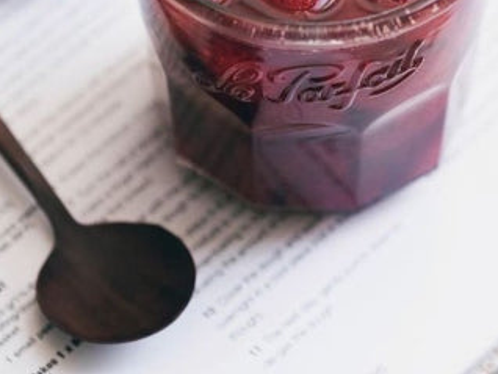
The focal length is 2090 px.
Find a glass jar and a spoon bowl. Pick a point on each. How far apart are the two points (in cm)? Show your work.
Glass jar: pixel (310, 69), depth: about 43.7 cm
Spoon bowl: pixel (115, 280), depth: about 47.2 cm
Difference across the image: about 6.7 cm
Depth difference = 47.2 - 43.7 = 3.5 cm
Straight-line distance = sqrt(difference across the image^2 + depth difference^2) = sqrt(6.7^2 + 3.5^2) = 7.6 cm
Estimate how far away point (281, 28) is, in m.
0.426
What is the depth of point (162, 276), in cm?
47.4
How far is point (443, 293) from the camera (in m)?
0.478
